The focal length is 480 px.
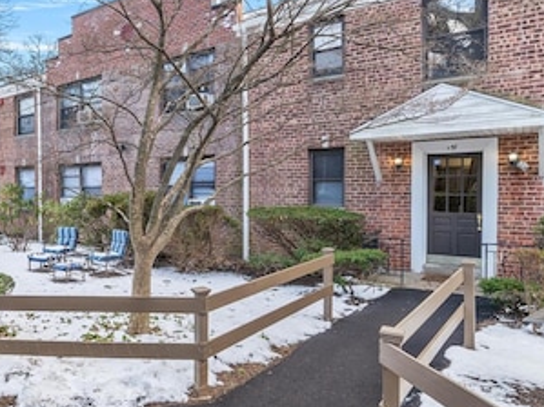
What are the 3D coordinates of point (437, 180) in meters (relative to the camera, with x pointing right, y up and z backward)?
(3.15, 0.47, -10.87)

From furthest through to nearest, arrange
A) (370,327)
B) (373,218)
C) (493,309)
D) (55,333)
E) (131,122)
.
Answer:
(131,122) > (373,218) > (493,309) > (370,327) > (55,333)

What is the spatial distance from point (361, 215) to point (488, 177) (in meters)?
2.32

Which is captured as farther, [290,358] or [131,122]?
[131,122]

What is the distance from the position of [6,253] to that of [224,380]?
407 inches

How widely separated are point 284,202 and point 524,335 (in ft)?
18.7

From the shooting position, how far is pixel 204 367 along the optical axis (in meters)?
4.63

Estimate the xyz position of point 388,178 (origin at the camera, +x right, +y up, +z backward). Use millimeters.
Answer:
(2242, 516, -10918)

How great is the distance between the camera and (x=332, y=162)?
38.2ft

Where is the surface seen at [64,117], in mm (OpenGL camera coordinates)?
(-7132, 2985, -15462)

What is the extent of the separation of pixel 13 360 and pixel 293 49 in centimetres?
508

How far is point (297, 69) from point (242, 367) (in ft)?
15.6

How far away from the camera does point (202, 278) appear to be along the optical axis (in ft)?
33.9

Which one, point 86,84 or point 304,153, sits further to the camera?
point 86,84

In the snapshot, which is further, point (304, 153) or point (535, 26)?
point (304, 153)

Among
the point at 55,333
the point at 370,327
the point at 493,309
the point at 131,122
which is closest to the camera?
the point at 55,333

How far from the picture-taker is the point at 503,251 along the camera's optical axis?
1006 centimetres

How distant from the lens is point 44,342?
429 cm

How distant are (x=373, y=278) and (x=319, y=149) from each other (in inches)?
123

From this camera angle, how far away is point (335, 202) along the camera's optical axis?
11.6 meters

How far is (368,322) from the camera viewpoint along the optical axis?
7.53 metres

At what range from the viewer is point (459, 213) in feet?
35.0

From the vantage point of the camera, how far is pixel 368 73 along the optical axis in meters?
10.8
